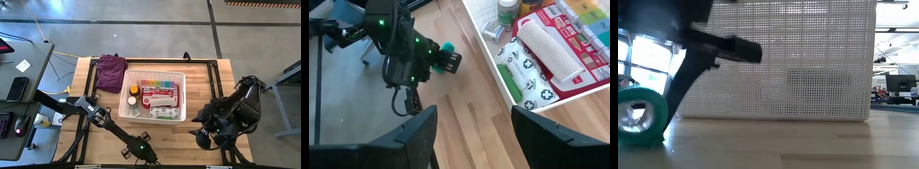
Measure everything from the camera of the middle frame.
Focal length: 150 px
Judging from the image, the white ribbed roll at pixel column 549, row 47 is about 17 cm long.
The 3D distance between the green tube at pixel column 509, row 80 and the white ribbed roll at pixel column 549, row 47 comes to 11 cm.
